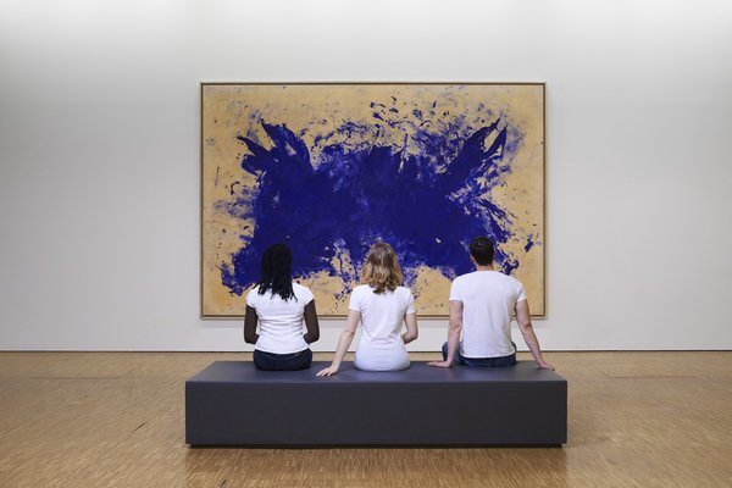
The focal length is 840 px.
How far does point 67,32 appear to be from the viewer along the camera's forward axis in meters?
11.5

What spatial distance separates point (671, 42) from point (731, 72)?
924mm

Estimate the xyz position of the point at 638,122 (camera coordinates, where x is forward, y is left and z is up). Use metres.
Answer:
(11.48, -3.72, 1.65)

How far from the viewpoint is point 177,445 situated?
6.05 meters

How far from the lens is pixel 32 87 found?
455 inches

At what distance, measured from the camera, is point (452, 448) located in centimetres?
593

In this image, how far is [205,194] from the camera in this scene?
447 inches

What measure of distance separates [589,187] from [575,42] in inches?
78.5

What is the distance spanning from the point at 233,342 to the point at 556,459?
6537mm

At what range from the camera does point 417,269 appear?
37.1 ft

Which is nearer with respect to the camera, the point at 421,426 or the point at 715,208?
the point at 421,426

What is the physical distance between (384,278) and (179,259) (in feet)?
19.6

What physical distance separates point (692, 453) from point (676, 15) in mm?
7575

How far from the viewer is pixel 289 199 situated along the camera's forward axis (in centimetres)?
1134

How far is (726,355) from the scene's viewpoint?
10984 mm

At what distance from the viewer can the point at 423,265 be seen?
37.1 feet

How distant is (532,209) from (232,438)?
6.58m

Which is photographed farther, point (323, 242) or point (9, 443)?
point (323, 242)

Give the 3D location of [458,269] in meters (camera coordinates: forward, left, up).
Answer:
(11.33, -1.24, -0.34)

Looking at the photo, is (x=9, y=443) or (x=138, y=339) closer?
(x=9, y=443)

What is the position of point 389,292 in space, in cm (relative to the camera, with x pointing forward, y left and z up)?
(616, -17, -35)
